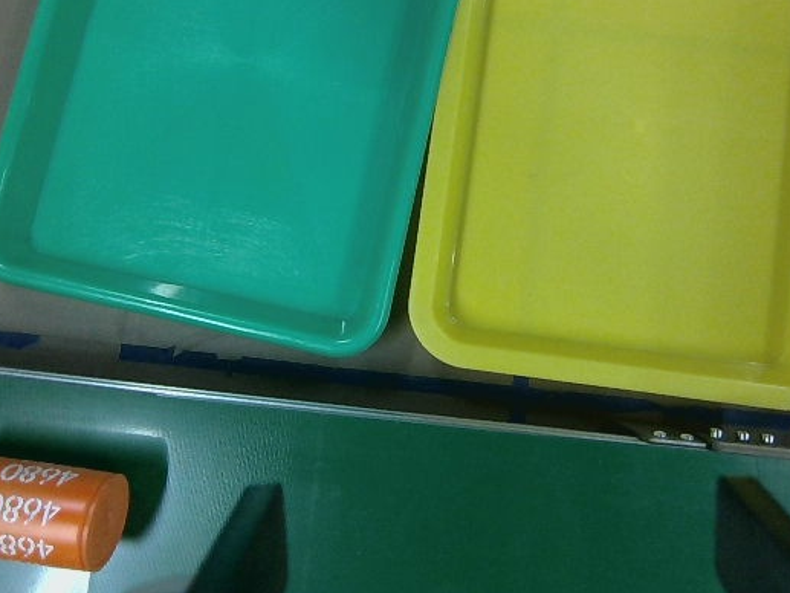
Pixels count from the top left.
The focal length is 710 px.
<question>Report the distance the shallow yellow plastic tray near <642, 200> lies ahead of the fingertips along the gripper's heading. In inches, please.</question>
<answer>11.7 inches</answer>
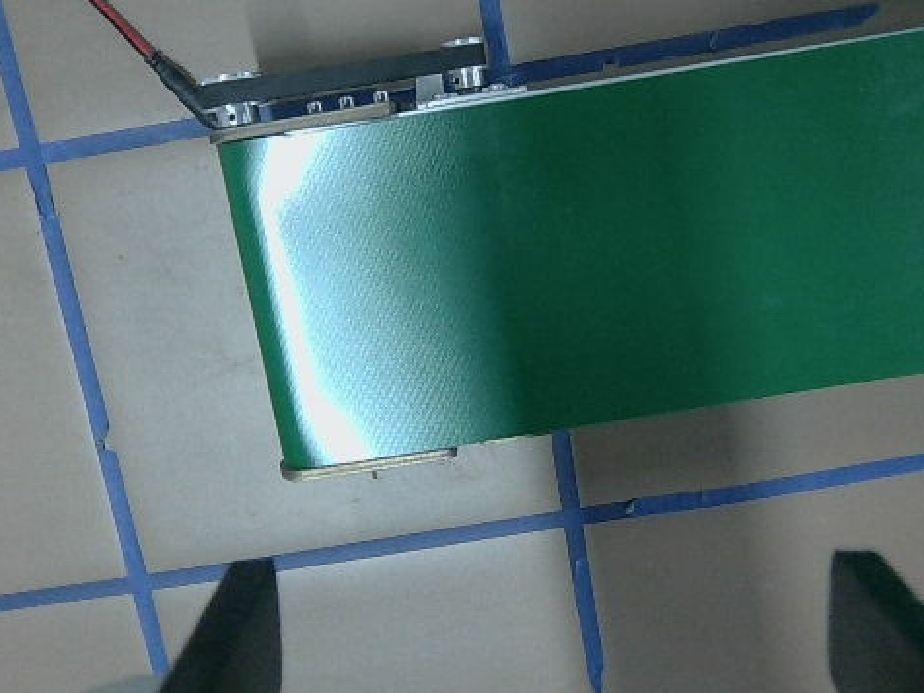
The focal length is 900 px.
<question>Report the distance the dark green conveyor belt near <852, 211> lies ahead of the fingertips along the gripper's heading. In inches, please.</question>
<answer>9.2 inches</answer>
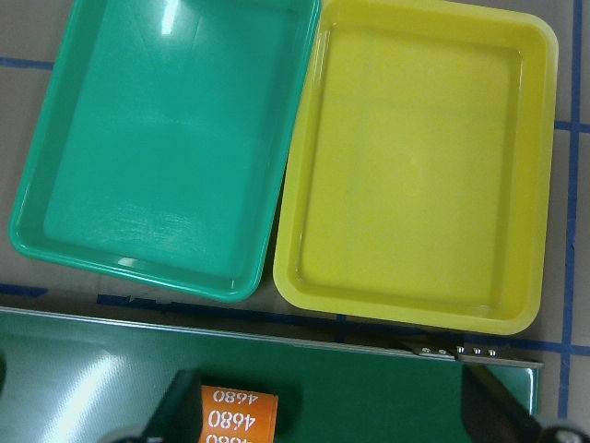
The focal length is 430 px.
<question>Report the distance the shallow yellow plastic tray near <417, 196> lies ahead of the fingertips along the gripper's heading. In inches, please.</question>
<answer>11.6 inches</answer>
